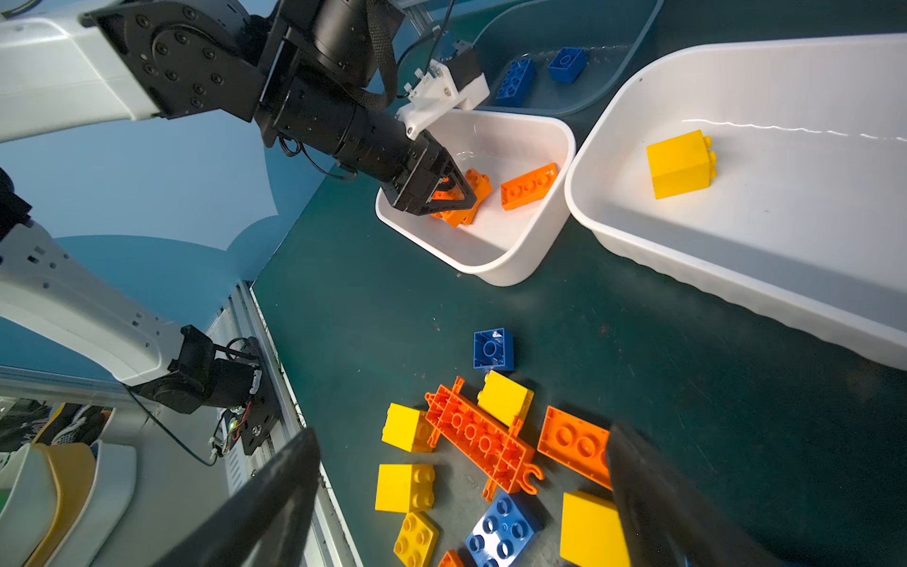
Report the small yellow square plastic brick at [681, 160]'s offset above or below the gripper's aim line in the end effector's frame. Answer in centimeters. You'd move 4.0 cm up.
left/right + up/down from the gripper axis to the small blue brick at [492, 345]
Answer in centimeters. It's 3.8 cm to the right and 11.1 cm down.
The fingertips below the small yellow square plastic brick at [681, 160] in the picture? Yes.
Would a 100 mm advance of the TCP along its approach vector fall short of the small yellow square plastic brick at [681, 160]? Yes
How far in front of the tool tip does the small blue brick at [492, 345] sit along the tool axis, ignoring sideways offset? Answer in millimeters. Around 170 mm to go.
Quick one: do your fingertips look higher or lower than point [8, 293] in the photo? The fingertips are lower in the photo.
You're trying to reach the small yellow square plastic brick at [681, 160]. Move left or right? Hmm, right.
